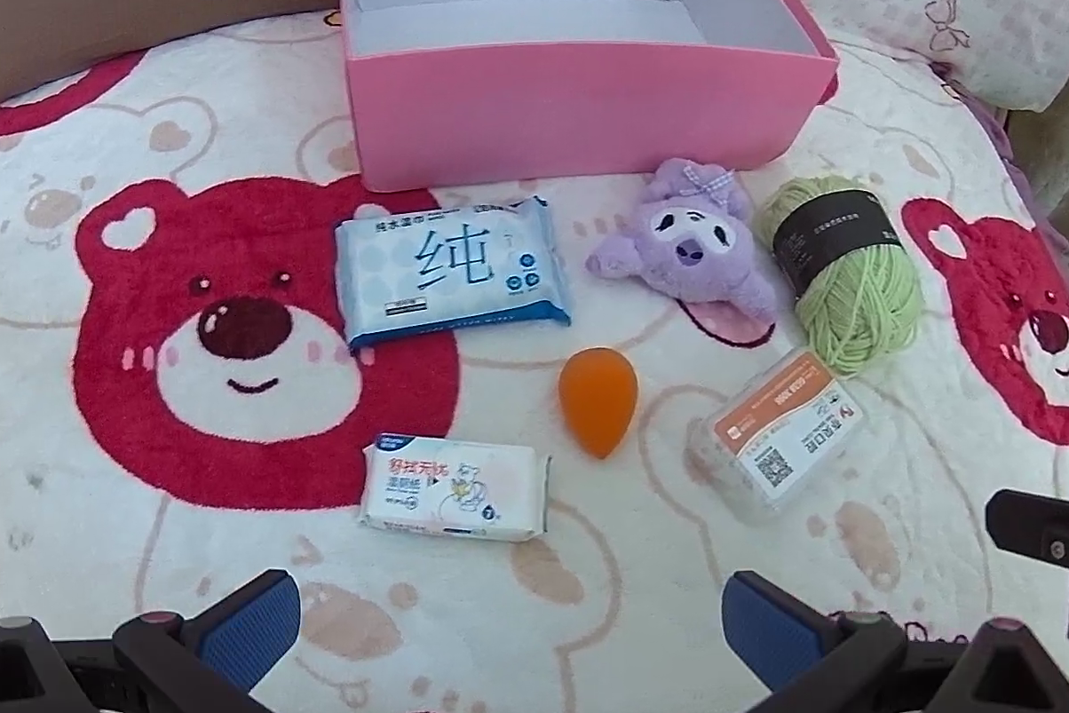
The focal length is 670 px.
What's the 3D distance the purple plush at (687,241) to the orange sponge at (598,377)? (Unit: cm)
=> Taking depth into account, the purple plush at (687,241) and the orange sponge at (598,377) are 10.2 cm apart.
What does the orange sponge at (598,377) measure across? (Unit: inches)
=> The estimated width of the orange sponge at (598,377) is 1.5 in.
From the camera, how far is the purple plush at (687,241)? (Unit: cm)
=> In camera coordinates, the purple plush at (687,241) has a depth of 35.3 cm.
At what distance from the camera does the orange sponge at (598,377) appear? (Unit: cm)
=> From the lens, the orange sponge at (598,377) is about 32.3 cm away.
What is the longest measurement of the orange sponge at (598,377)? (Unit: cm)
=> The overall length of the orange sponge at (598,377) works out to 5.4 cm.
